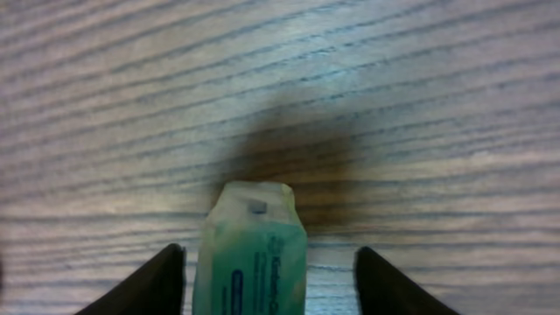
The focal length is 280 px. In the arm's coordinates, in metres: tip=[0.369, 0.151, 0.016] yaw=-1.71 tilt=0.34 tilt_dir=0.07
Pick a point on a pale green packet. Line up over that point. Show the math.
Pale green packet: at (249, 281)
Spot straight below the gripper: (277, 260)
Error right in the picture ~ -0.004 m
Error up in the picture ~ 0.008 m (as if seen from straight overhead; perspective puts the point's pixel below the landing spot)
Picture right, in the arm's axes = (cos(yaw), sin(yaw)) = (cos(-1.71), sin(-1.71)) = (-0.139, -0.990)
Picture up, in the arm's axes = (-sin(yaw), cos(yaw)) = (0.990, -0.139)
Move = error right * picture right + error up * picture up = -0.004 * (-0.139, -0.990) + 0.008 * (0.990, -0.139) = (0.008, 0.003) m
New position = tip + move = (0.369, 0.151) + (0.008, 0.003) = (0.377, 0.154) m
Length of the move = sqrt(0.008**2 + 0.003**2) = 0.009 m
Lined up to begin with (within 0.02 m)? 0.009 < 0.02, so yes
